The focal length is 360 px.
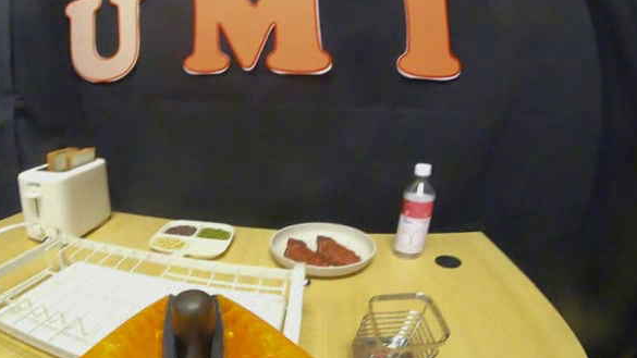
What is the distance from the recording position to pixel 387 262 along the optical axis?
0.637 metres

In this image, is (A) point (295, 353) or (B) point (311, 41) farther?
(B) point (311, 41)

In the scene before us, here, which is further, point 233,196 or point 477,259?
point 233,196

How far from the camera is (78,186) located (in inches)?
21.86

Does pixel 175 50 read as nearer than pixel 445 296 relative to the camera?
No

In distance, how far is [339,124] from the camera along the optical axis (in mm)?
769

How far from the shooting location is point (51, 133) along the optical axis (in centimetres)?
79.4

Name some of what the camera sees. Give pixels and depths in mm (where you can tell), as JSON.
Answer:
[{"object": "bowl", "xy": [322, 250], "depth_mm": 649}, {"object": "small wire basket", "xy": [401, 338]}, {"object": "bottle", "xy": [415, 211], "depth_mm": 636}, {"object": "white wire dish rack", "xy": [94, 284]}, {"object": "white toaster", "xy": [64, 196], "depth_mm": 507}, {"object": "orange ribbed plate", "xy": [257, 355]}]

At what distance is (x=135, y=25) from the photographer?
28.16 inches

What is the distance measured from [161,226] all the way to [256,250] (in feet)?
0.714

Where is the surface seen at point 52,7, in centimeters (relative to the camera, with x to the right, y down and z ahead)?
(-71.5, -57.6, 69.2)

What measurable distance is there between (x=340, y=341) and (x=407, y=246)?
291mm

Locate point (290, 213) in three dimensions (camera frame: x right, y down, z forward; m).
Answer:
(-0.063, 0.092, 0.823)

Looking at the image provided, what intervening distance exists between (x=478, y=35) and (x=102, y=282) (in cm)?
92.7

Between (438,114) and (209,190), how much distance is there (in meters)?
0.566

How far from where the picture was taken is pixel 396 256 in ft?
2.177

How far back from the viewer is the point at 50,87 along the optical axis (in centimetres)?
75.7

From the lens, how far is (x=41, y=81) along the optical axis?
75.2 cm
